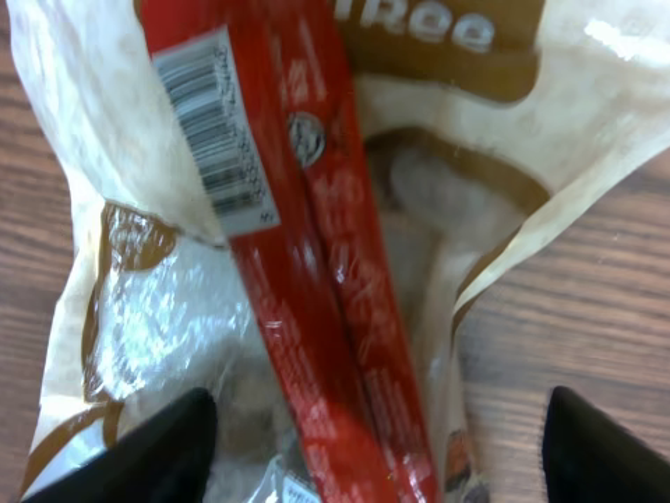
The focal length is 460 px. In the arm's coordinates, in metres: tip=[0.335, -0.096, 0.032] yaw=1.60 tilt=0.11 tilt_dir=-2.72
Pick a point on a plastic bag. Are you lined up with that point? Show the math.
Plastic bag: pixel (525, 97)
Going straight down, the gripper lands at: (376, 319)
Error right in the picture ~ 0.031 m
Error up in the picture ~ 0.063 m
Picture right, in the arm's axes = (cos(yaw), sin(yaw)) = (cos(1.60), sin(1.60)) = (-0.029, 1.000)
Picture up, in the arm's axes = (-sin(yaw), cos(yaw)) = (-1.000, -0.029)
Move = error right * picture right + error up * picture up = 0.031 * (-0.029, 1.000) + 0.063 * (-1.000, -0.029) = (-0.064, 0.029) m
Target = tip + move = (0.335, -0.096) + (-0.064, 0.029) = (0.271, -0.067) m
Distance to move = sqrt((-0.064)**2 + 0.029**2) = 0.070 m
Lined up (within 0.02 m)? 0.070 >= 0.02, so no
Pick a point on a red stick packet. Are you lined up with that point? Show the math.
Red stick packet: pixel (261, 168)
Going straight down, the gripper lands at: (376, 319)
Error right in the picture ~ -0.020 m
Error up in the picture ~ 0.051 m
Picture right, in the arm's axes = (cos(yaw), sin(yaw)) = (cos(1.60), sin(1.60)) = (-0.029, 1.000)
Picture up, in the arm's axes = (-sin(yaw), cos(yaw)) = (-1.000, -0.029)
Move = error right * picture right + error up * picture up = -0.020 * (-0.029, 1.000) + 0.051 * (-1.000, -0.029) = (-0.050, -0.021) m
Target = tip + move = (0.335, -0.096) + (-0.050, -0.021) = (0.285, -0.117) m
Distance to move = sqrt((-0.050)**2 + (-0.021)**2) = 0.054 m
Lined up (within 0.02 m)? 0.054 >= 0.02, so no
